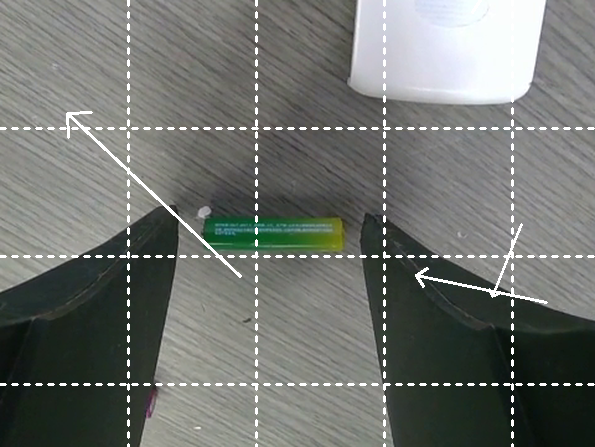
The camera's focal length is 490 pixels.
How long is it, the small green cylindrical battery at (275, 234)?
approx. 1.7 inches
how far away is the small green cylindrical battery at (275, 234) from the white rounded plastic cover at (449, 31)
approx. 2.9 inches
